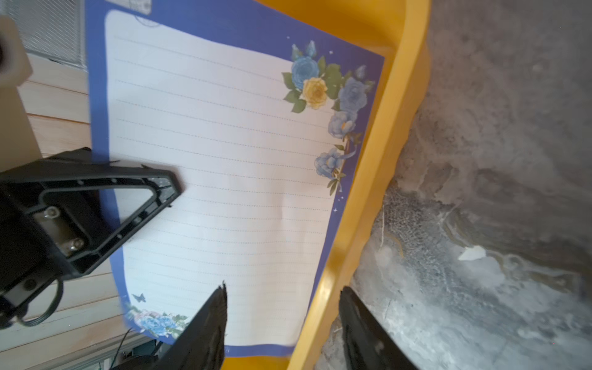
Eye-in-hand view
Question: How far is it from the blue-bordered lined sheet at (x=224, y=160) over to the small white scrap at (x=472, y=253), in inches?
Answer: 5.9

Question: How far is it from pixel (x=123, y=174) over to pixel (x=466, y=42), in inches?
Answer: 8.6

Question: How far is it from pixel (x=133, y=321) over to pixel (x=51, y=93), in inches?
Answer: 15.9

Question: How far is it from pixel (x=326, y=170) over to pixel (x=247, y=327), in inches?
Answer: 6.1

